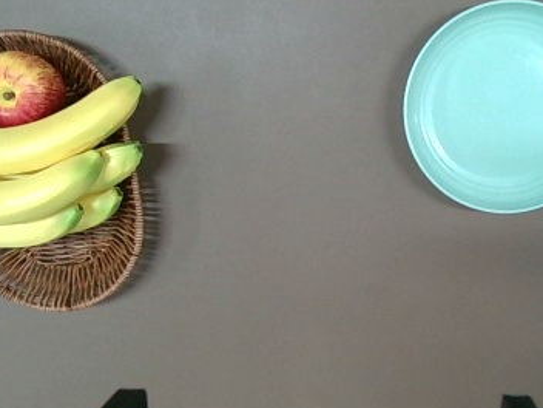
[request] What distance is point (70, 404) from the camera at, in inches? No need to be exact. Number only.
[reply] 28
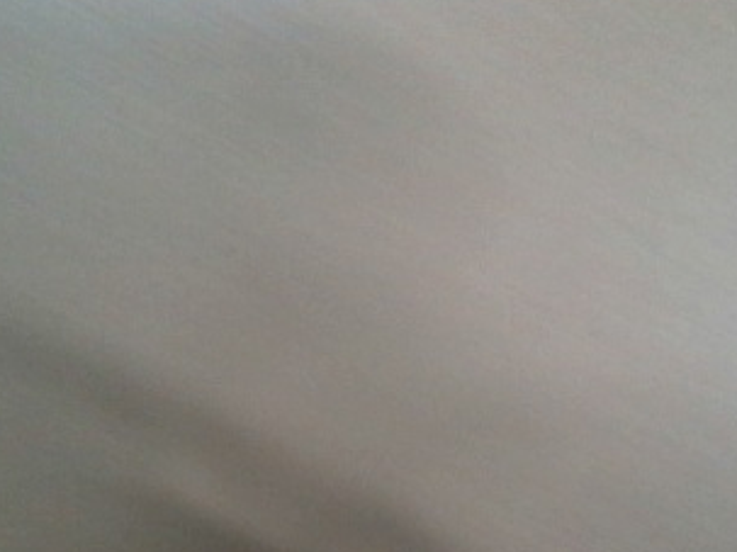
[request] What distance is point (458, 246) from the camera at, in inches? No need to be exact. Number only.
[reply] 6
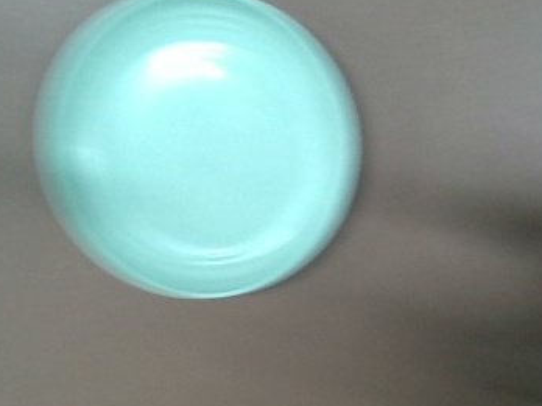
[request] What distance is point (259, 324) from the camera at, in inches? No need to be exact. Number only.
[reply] 17
